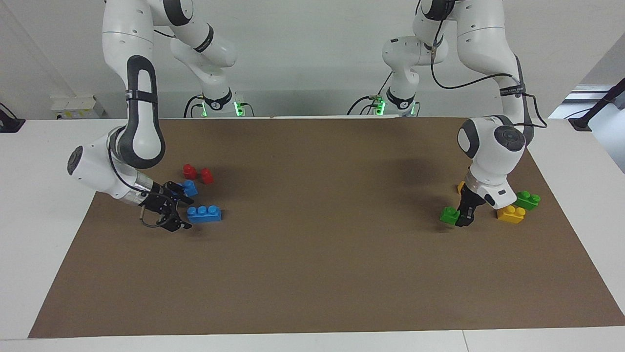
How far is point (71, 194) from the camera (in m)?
1.008
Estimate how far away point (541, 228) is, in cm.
97.5
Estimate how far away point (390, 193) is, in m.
1.039
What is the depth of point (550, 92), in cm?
200.9
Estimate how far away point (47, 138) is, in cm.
114.8
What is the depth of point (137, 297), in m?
0.826
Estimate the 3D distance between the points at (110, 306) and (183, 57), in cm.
85.3
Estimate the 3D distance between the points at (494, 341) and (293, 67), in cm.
157.2
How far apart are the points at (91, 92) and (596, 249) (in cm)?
252.9
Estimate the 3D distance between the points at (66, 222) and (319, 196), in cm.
80.8
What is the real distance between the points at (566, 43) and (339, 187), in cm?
172.4
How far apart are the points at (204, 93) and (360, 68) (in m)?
0.959
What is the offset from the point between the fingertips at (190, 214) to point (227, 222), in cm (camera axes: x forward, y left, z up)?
2.7, -10.8, -2.7
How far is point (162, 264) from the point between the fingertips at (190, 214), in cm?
16.0
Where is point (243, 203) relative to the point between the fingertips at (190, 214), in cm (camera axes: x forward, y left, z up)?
6.7, -14.9, 2.9
